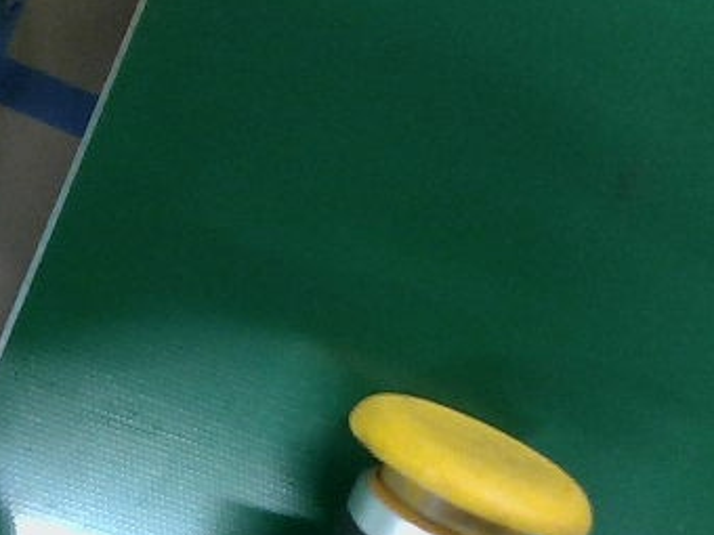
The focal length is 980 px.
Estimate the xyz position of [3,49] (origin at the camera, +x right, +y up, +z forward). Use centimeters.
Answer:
(-7.6, 4.7, 20.8)

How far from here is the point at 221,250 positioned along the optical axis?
153 millimetres

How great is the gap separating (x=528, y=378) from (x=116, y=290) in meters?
0.069

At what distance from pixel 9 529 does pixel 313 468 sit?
0.166ft

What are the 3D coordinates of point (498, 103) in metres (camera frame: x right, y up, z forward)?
(0.022, 0.025, 0.159)

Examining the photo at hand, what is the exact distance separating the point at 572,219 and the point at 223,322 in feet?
0.192

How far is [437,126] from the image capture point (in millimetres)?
157

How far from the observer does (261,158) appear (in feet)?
0.500

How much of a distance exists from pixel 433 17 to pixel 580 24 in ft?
0.077

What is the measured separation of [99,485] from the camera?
153 millimetres

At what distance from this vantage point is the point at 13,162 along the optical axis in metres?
0.211

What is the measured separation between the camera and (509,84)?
0.159m

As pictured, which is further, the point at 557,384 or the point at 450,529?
the point at 557,384

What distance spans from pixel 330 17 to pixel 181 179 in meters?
0.033

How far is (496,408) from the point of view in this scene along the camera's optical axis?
16.4 cm

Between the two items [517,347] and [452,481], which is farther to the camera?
[517,347]

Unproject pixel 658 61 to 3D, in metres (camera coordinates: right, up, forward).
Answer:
(0.047, 0.032, 0.163)

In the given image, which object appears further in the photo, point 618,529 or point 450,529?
point 618,529

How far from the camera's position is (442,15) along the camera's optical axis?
15.6 centimetres

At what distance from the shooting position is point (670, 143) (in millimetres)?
165

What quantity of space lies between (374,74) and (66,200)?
0.051 meters
